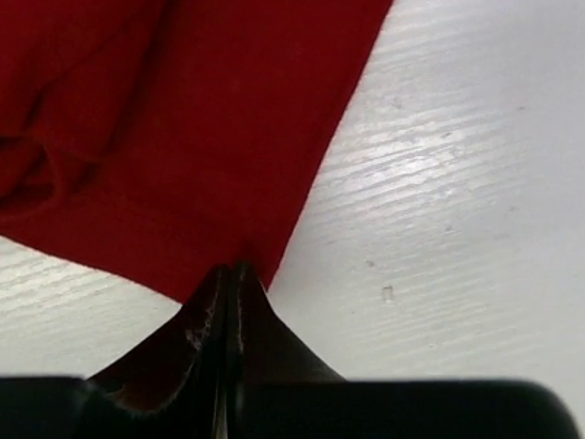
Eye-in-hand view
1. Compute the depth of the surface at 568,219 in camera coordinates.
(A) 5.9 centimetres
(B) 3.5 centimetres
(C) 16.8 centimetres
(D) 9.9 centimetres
(C) 16.8 centimetres
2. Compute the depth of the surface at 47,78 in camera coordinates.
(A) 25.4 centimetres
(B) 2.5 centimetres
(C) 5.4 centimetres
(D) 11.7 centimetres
(D) 11.7 centimetres
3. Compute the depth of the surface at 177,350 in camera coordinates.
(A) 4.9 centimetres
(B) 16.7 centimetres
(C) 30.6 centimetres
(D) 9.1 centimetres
(D) 9.1 centimetres
